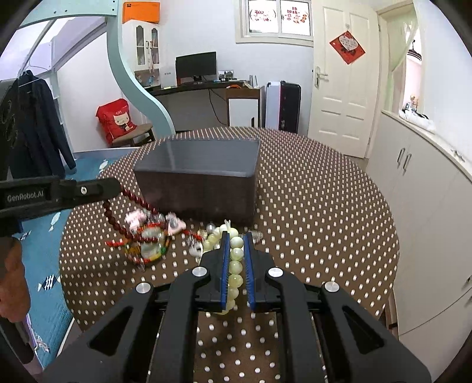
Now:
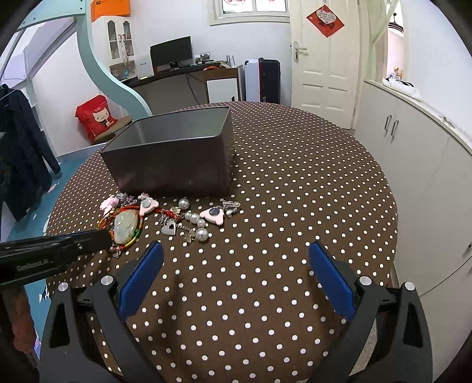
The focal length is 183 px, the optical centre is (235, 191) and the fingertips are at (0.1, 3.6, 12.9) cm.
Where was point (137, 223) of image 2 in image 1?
[164, 241]
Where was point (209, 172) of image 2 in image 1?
[239, 204]
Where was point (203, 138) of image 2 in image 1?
[237, 177]
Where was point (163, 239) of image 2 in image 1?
[190, 259]
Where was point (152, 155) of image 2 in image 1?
[184, 182]
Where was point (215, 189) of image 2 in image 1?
[242, 219]
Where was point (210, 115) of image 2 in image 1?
[242, 149]
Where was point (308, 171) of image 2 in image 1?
[323, 208]
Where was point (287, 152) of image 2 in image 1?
[306, 187]
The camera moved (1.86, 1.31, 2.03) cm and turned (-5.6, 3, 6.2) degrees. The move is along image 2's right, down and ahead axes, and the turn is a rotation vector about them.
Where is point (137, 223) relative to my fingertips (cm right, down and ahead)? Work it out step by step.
Same point in image 1: (164, 241)
Lens distortion: too large to triangulate
Depth ≈ 16.7 cm
Right of the camera ≈ -10.2 cm
Down from the camera ≈ 3.2 cm
From the fingertips = (right, down, depth) - fingertips = (-10.2, 3.2, 16.7) - (0.1, 3.6, 12.9) = (-10.3, -0.4, 3.8) cm
Would closing now pinch that exact spot? no
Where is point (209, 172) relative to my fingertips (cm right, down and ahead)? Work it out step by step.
Same point in image 1: (239, 204)
Lens distortion: small
With the camera's turn undone = (239, 204) rotated by (5.6, -3, -6.2) degrees = (230, 186)
Parallax in x = 230 - 209 = 21 px
Pixels from centre = 230 - 235 = -5 px
Depth = (focal length × move right - pixels from centre × move ahead) / parallax = (183 × 1.86 - (-5) × 2.03) / 21 = (340.38 - (-10.15)) / 21 = 350.53 / 21 = 16.7 cm
Right of the camera = (x - centre x) × depth / focal length = (209 - 235) × 16.7 / 183 = -2.4 cm
Down from the camera = (y - centre y) × depth / focal length = (172 - 191) × 16.7 / 183 = -1.7 cm
From the fingertips = (right, down, depth) - fingertips = (-2.4, -1.7, 16.7) - (0.1, 3.6, 12.9) = (-2.5, -5.3, 3.8) cm
Would closing now pinch that exact spot? no
